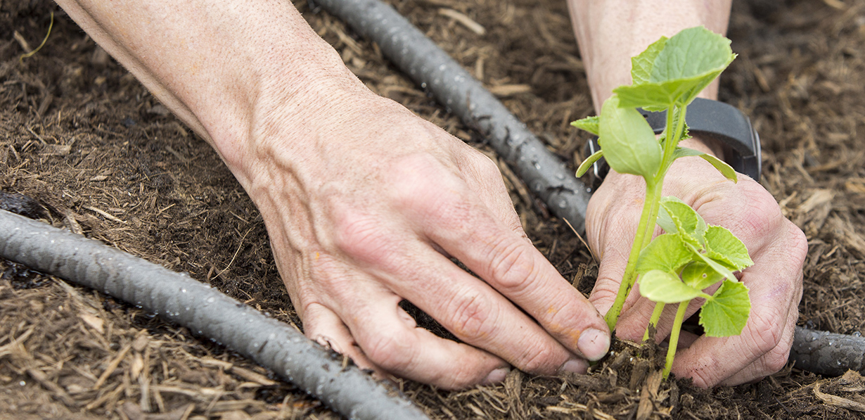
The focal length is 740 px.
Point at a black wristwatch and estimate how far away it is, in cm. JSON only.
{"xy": [705, 127], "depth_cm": 31.0}
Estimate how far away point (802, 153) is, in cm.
40.9
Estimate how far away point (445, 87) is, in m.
0.374
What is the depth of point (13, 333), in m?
0.231
